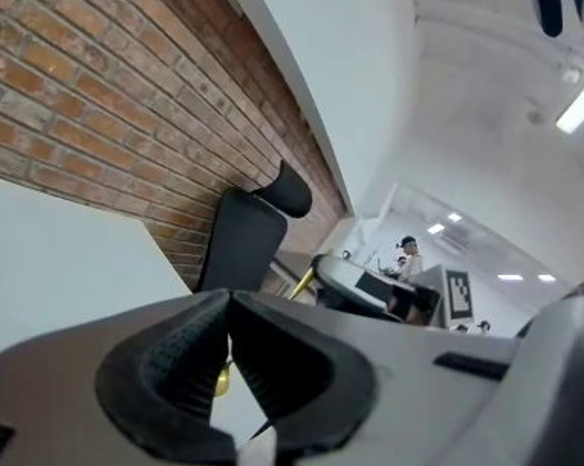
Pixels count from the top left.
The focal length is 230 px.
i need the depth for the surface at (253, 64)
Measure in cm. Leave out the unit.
62.3
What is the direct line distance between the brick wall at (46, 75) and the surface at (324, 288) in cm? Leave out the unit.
60.4
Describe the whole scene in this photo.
A dark gripper is in the foreground of a tilted view of a bright indoor room with white surfaces. A dark chair stands by a wall on the left, and on the right there is a device with a black-and-white marker. Farther back, a person in a dark cap can be seen under ceiling lights.
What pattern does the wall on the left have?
It has rows of reddish-brown bricks with lighter mortar lines between them.
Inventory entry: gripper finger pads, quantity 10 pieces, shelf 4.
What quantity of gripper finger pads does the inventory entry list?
The entry lists 10 pieces.
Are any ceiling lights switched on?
Yes, several ceiling lights are glowing.
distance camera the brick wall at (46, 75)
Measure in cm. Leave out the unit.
21.2
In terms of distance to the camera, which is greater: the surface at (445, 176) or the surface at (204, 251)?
surface at (445, 176)
